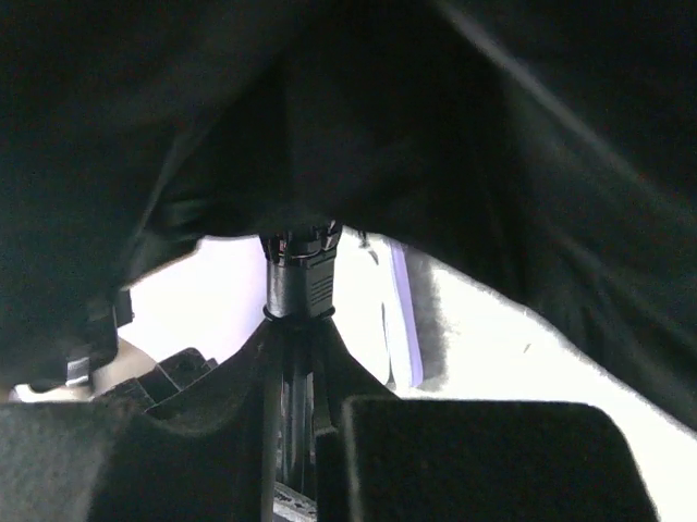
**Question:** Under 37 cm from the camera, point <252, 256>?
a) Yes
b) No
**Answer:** b

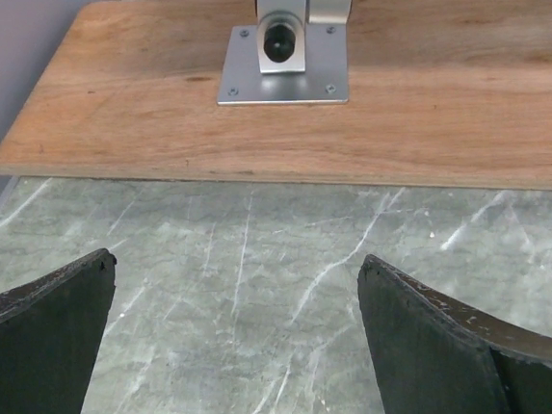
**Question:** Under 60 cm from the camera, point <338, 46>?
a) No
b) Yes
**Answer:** b

